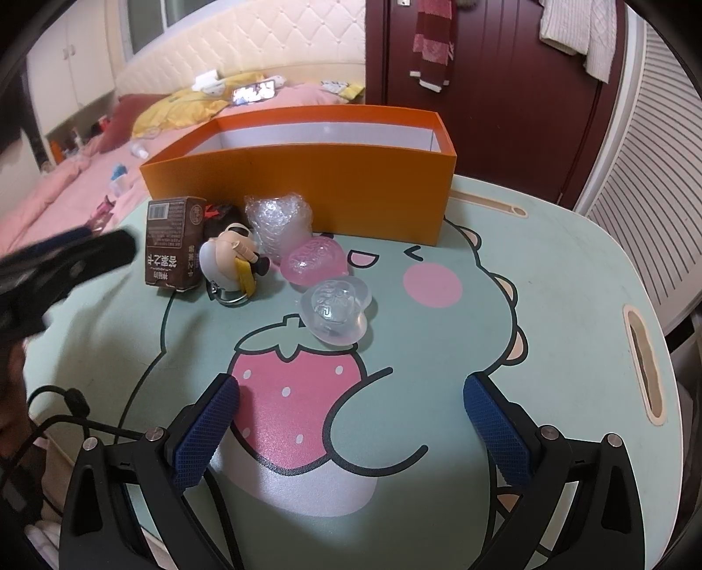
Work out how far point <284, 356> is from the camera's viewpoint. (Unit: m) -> about 0.126 m
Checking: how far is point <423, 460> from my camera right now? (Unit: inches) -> about 3.7 in
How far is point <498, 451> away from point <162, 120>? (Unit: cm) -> about 117.8 cm
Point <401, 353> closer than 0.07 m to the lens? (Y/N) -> N
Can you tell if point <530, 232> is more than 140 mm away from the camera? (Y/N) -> Y
